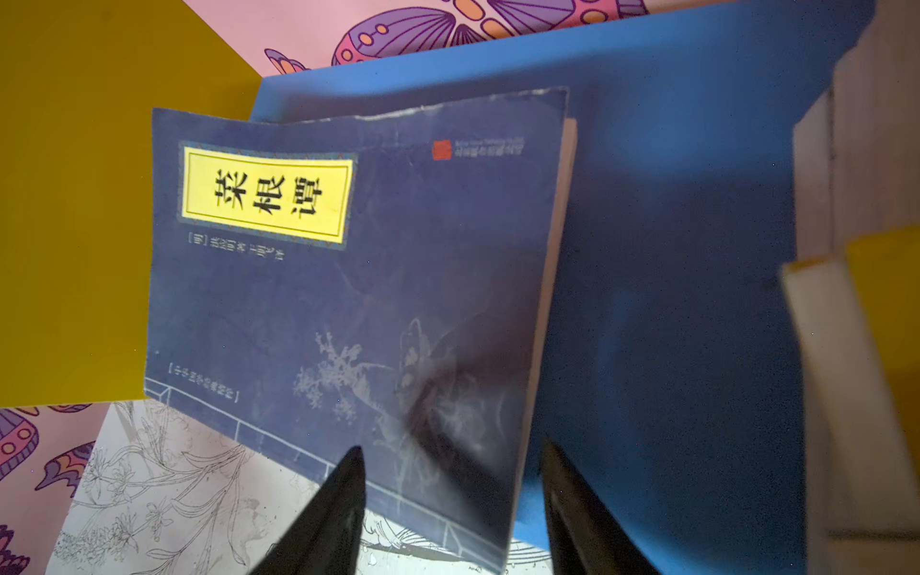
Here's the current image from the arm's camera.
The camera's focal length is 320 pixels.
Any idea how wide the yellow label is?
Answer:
about 3.4cm
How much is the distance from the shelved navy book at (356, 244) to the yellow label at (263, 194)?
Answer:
about 6.0cm
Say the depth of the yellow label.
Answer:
about 15.8cm
